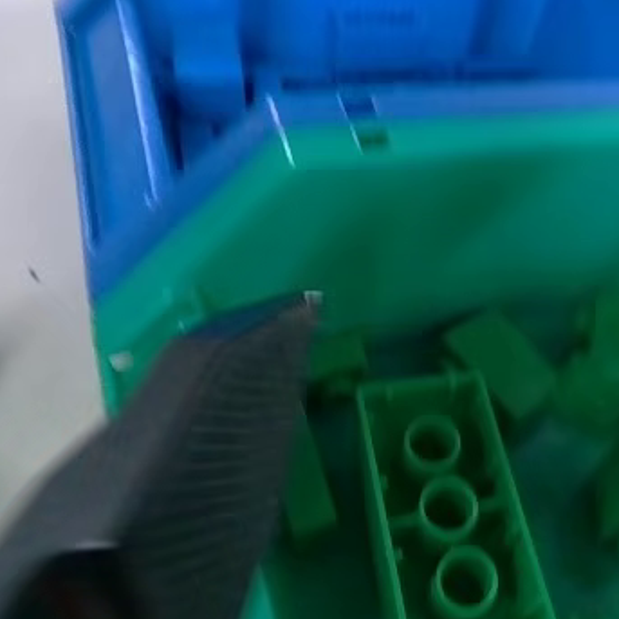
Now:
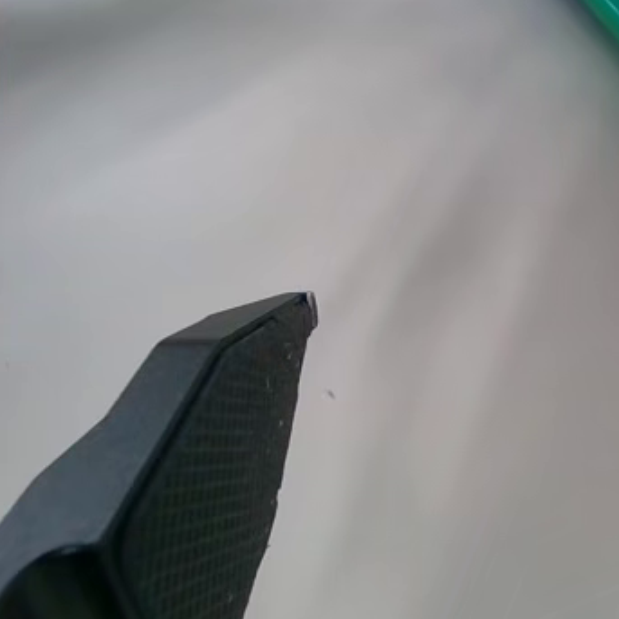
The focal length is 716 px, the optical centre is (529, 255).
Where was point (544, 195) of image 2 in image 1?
out of view
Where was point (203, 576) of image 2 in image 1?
on the gripper
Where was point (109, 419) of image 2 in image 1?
on the gripper
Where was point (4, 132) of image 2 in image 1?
out of view
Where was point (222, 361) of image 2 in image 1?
on the gripper
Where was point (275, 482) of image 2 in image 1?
on the gripper
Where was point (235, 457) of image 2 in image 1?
on the gripper
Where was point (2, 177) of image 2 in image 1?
out of view
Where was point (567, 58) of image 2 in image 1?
hidden
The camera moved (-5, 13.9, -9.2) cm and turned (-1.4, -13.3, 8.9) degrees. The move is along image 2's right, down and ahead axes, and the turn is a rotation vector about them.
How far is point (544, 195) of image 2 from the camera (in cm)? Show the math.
Match in image 1: out of view, so can't triangulate
Estimated depth: about 23.4 cm
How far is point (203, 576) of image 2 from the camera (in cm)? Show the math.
Match in image 1: it moves with the camera, so can't triangulate
Estimated depth: about 6.6 cm
